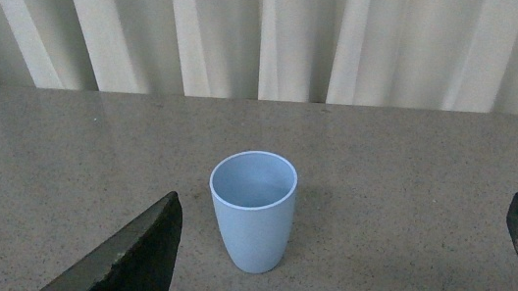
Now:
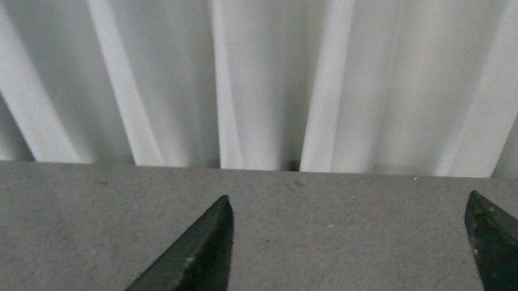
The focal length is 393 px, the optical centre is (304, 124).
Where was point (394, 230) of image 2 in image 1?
[407, 144]
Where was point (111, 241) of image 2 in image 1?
[172, 142]
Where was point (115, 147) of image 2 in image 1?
[166, 82]
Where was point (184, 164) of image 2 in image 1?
[227, 92]
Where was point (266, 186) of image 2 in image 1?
[297, 113]
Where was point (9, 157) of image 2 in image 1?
[76, 85]
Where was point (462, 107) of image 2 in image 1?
[465, 45]
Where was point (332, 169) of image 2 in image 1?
[353, 102]
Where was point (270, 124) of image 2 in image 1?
[303, 58]
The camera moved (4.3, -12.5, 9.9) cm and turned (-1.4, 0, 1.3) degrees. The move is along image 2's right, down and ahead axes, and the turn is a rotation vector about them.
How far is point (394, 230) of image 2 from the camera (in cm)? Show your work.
Match in image 1: (407, 144)
Lens distortion: small
With the camera's turn undone = (407, 144) rotated by (1.4, 0, -1.3) degrees = (407, 132)
Parallax in y = 132 − 230 = -98 px
Pixels from centre = 132 − 124 = 8 px
Depth = (focal length × move down − pixels from centre × move ahead) ÷ parallax = (393 × (-12.5) − 8 × 9.9) ÷ (-98) = (-4912.5 − 79.2) ÷ (-98) = -4991.7 ÷ (-98) = 50.9 cm
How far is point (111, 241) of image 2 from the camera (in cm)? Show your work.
Match in image 1: (172, 142)
Lens distortion: small
With the camera's turn undone = (172, 142) rotated by (1.4, 0, -1.3) degrees = (172, 135)
Parallax in y = 135 − 241 = -106 px
Pixels from centre = 135 − 124 = 11 px
Depth = (focal length × move down − pixels from centre × move ahead) ÷ parallax = (393 × (-12.5) − 11 × 9.9) ÷ (-106) = (-4912.5 − 108.9) ÷ (-106) = -5021.4 ÷ (-106) = 47.4 cm
